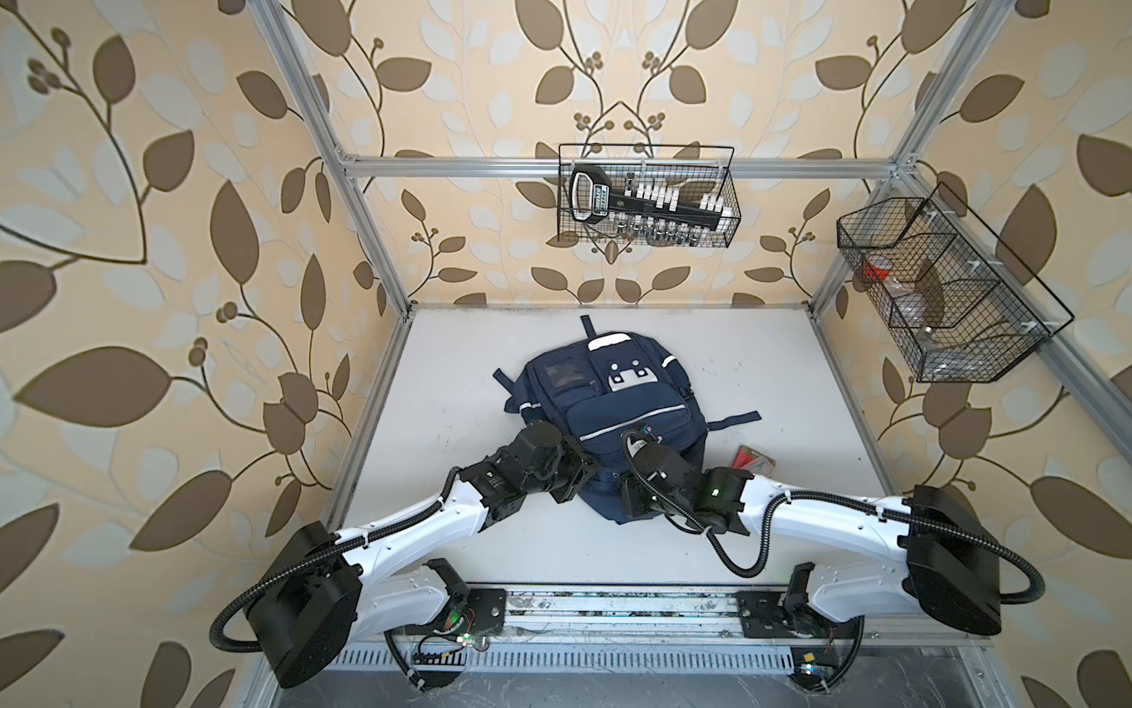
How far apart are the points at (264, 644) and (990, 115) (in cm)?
125.1
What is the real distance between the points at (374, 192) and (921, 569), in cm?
115.6
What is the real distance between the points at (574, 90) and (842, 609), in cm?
96.6
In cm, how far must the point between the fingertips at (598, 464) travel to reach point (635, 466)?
21.8
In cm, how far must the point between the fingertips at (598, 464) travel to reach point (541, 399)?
21.9
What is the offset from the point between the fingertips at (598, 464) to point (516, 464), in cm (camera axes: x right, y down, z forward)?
-12.5, -4.6, -18.0
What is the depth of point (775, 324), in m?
1.189
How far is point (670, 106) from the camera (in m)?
0.854
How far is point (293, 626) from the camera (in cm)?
42.1
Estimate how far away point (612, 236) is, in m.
1.112
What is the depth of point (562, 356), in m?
1.063
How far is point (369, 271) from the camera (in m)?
1.127
